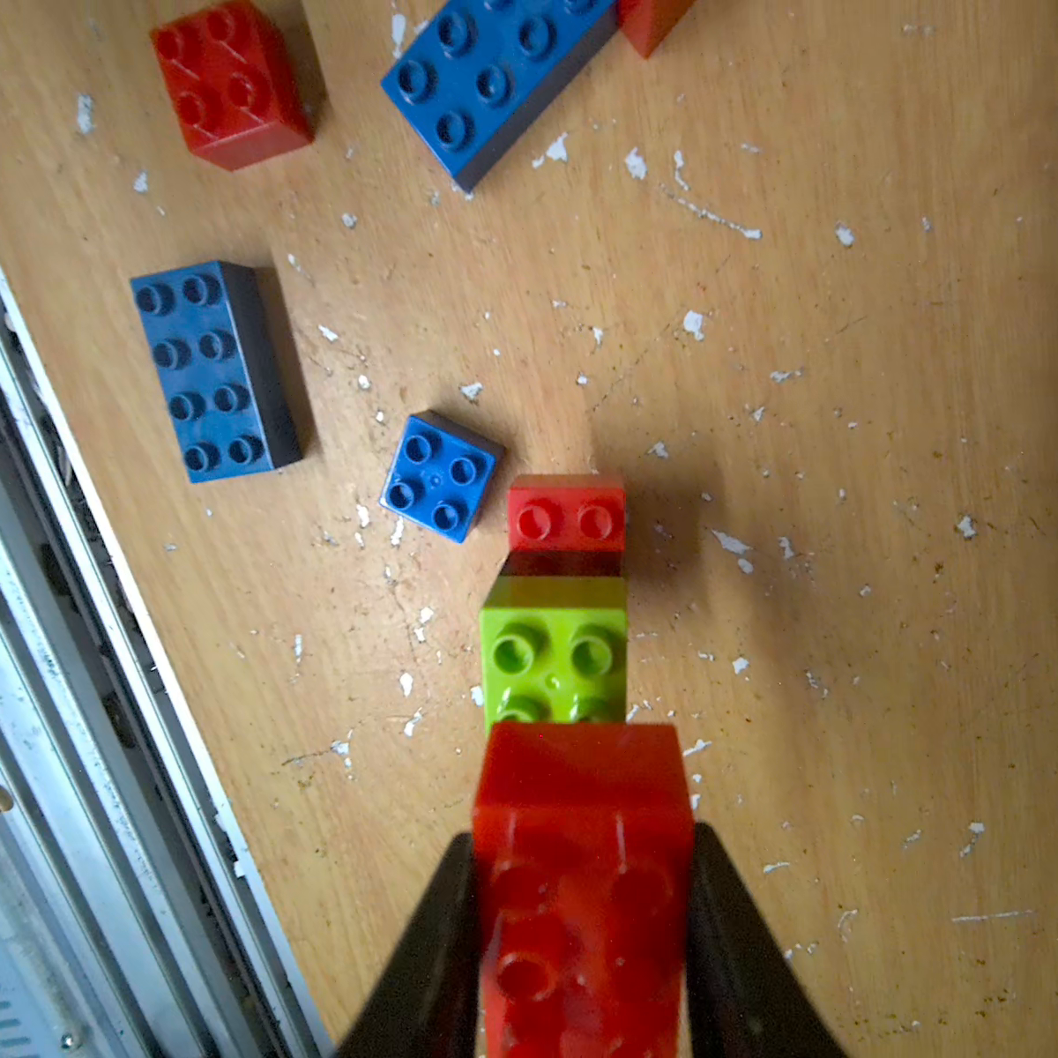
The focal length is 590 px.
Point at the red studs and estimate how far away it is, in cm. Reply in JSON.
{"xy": [566, 521], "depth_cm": 15.5}
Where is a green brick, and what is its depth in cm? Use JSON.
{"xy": [554, 642], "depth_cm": 12.3}
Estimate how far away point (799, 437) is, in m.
0.20
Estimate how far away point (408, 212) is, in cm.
19.4
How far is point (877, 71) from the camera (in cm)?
17.5
